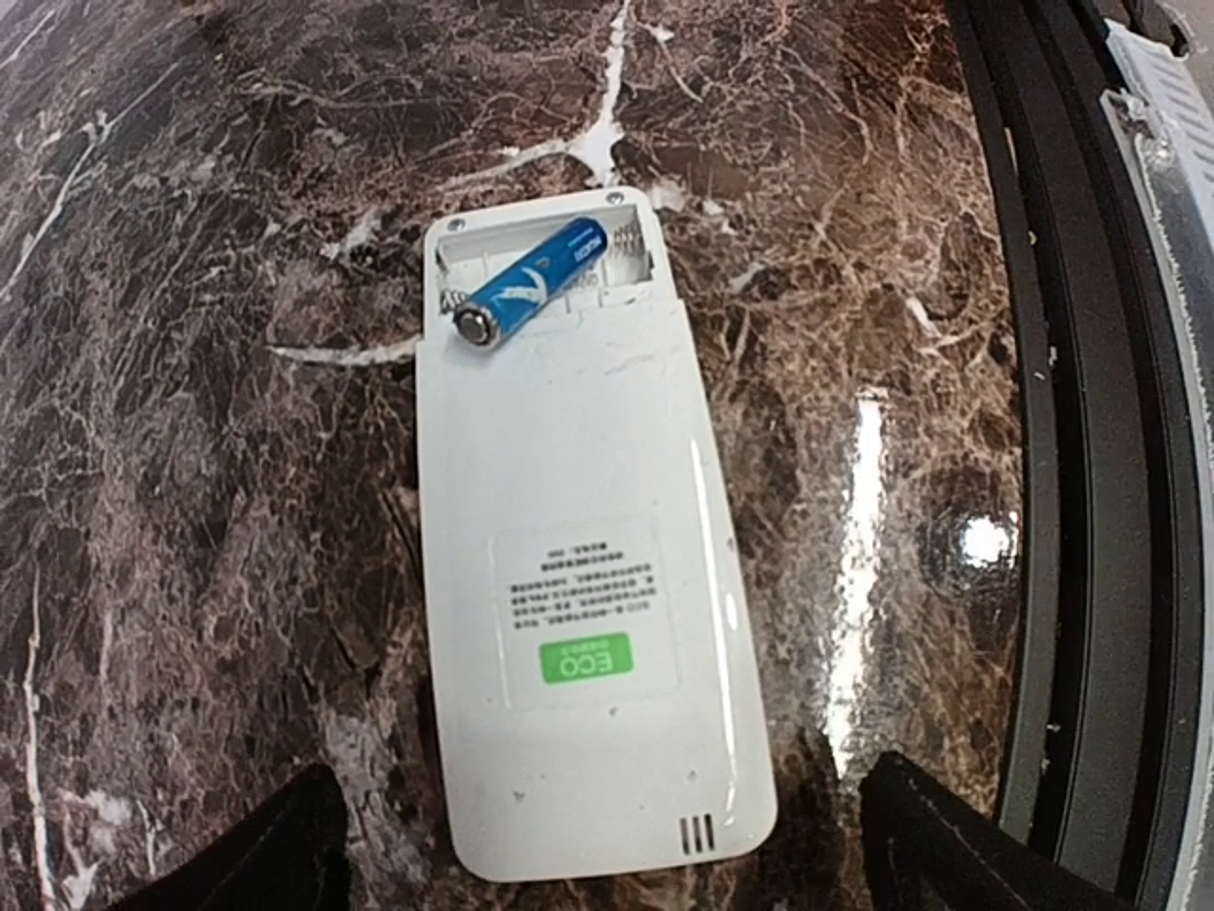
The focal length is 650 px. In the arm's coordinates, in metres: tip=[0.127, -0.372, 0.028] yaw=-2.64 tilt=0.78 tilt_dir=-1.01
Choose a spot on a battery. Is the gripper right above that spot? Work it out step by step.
Battery: pixel (496, 312)
Spot straight below the gripper: (607, 800)
Error right in the image ≈ -0.018 m
Error up in the image ≈ 0.082 m
Image right, in the arm's axes = (cos(yaw), sin(yaw)) = (cos(-2.64), sin(-2.64)) = (-0.877, -0.481)
Image up, in the arm's axes = (-sin(yaw), cos(yaw)) = (0.481, -0.877)
Move = error right × image right + error up × image up = -0.018 × (-0.877, -0.481) + 0.082 × (0.481, -0.877) = (0.055, -0.063) m
Goal = tip + move = (0.127, -0.372) + (0.055, -0.063) = (0.182, -0.435) m
Distance to move = √(0.055² + (-0.063)²) = 0.084 m
Lined up (within 0.02 m)? 0.084 ≥ 0.02, so no
